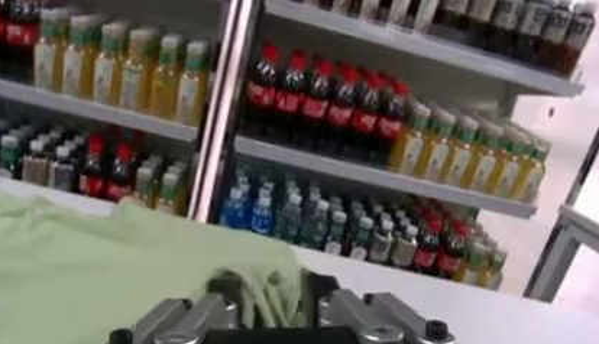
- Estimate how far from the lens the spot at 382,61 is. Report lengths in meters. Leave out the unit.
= 1.56
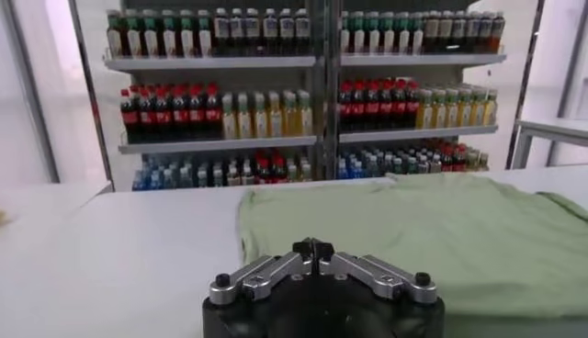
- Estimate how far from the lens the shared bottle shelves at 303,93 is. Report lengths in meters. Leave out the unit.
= 1.43
